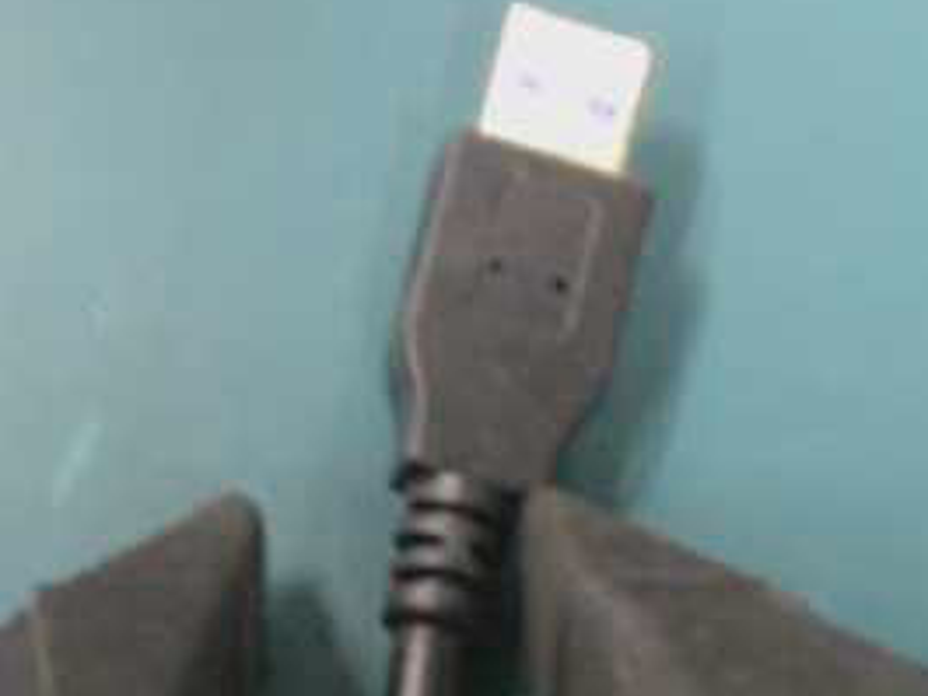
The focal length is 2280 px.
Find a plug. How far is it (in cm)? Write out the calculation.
Position in the image: (527, 288)
Edges: (423, 233), (627, 281)
Span in the image = √((627 − 423)² + (281 − 233)²) = 210 px
Real span ≈ 1.2 cm
Depth = focal length × real span ÷ span in the image = 2280 × 1.2 ÷ 210 = 13.0 cm
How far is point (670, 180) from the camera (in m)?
0.147
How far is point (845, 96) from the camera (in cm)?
14.8
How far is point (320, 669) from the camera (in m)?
0.138
